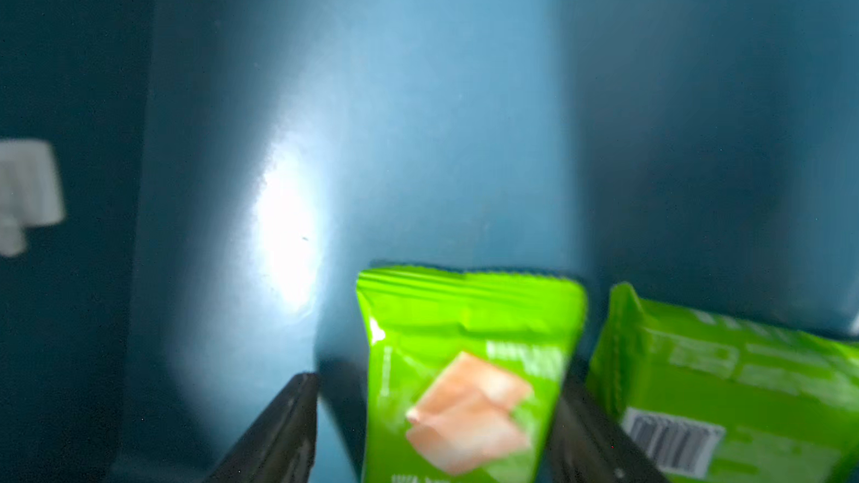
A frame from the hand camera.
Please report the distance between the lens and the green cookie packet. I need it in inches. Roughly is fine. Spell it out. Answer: three inches
